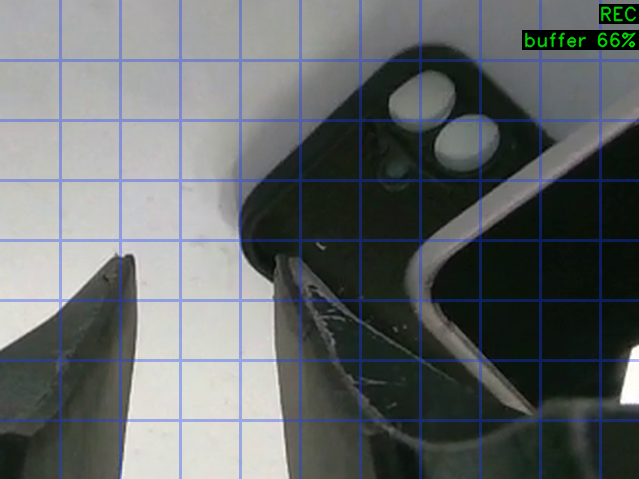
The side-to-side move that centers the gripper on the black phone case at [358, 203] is 0.04 meters to the right.
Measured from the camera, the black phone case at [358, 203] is 0.19 meters away.
